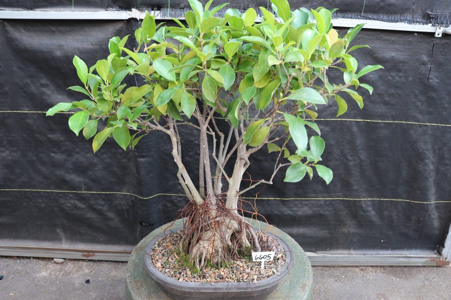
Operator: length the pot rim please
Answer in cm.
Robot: 31.1 cm
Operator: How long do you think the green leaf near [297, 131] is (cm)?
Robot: 7.0 cm
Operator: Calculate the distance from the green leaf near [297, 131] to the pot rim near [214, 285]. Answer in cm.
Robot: 40.8 cm
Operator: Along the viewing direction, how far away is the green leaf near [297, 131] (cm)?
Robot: 90.2 cm
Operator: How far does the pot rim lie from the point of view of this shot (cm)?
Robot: 106.8 cm
